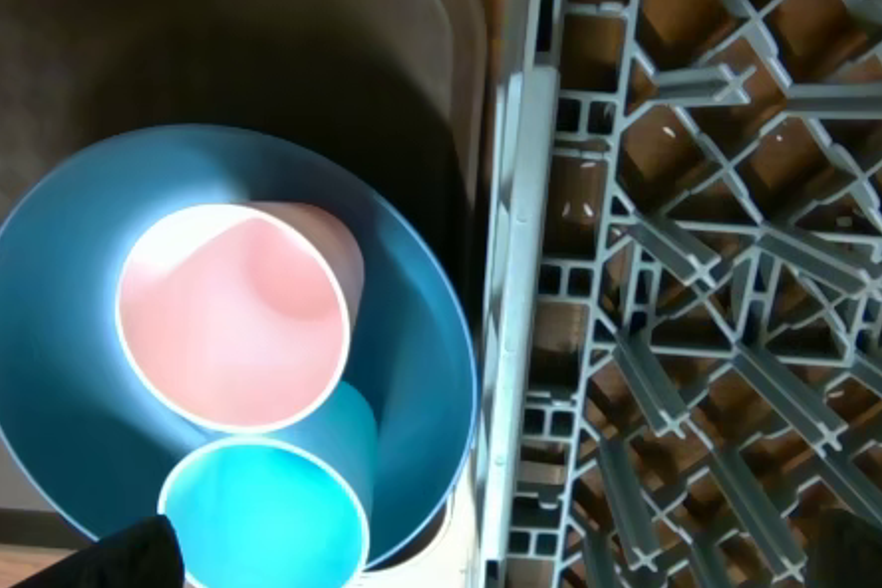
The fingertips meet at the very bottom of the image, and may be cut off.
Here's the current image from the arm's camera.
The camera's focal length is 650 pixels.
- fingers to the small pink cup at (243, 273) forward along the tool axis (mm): 185
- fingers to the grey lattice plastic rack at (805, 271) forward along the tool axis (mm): 176
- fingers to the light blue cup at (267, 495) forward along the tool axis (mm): 153
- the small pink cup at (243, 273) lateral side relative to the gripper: left
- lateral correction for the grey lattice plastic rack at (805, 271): right
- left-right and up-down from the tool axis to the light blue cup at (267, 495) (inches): left: 4, down: 4
